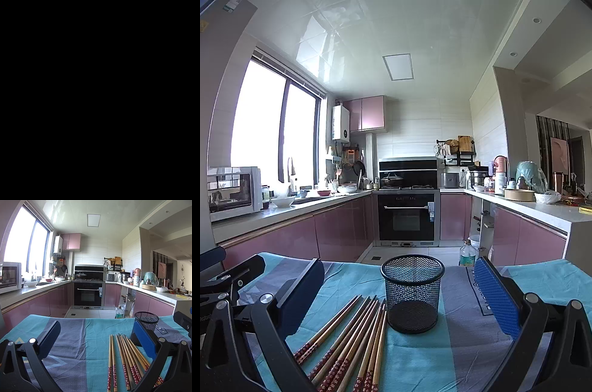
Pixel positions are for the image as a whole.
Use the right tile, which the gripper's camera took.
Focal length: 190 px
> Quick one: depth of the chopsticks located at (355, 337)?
19.6 centimetres
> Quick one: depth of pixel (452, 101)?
263.0 centimetres
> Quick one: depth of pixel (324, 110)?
222.6 centimetres
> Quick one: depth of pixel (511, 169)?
152.1 centimetres
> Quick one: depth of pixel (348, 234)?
170.8 centimetres
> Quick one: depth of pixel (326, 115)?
224.6 centimetres
